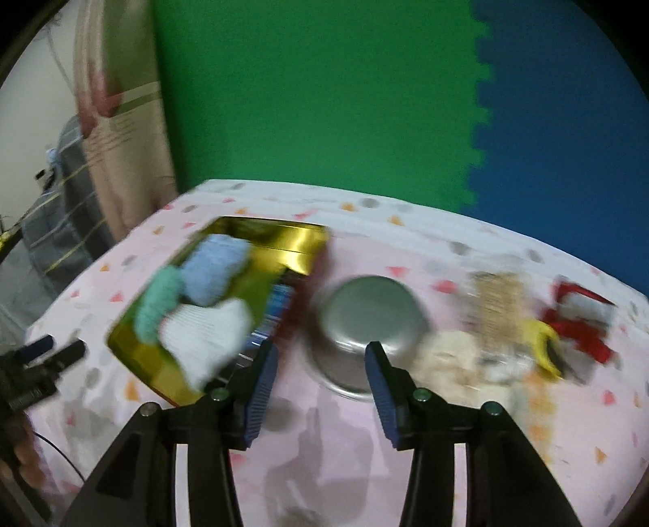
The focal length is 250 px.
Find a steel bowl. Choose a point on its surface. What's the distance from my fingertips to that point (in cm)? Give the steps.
Where the fingertips would meet: at (322, 349), depth: about 12.9 cm
Steel bowl: at (366, 310), depth: about 20.4 cm
Forward = object depth - fingertip depth = 20.4 - 12.9 = 7.5 cm
Right of the fingertips: about 3.7 cm
Down from the fingertips: about -1.1 cm
Straight-line distance = sqrt(forward^2 + right^2 + down^2) = sqrt(7.5^2 + 3.7^2 + (-1.1)^2) = 8.4 cm
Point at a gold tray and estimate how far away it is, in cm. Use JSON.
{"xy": [294, 246], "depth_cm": 32.4}
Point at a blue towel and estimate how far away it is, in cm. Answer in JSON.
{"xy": [219, 257], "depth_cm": 28.8}
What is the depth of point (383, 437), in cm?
16.3
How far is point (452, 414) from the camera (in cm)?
6.7
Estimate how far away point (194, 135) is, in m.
0.55
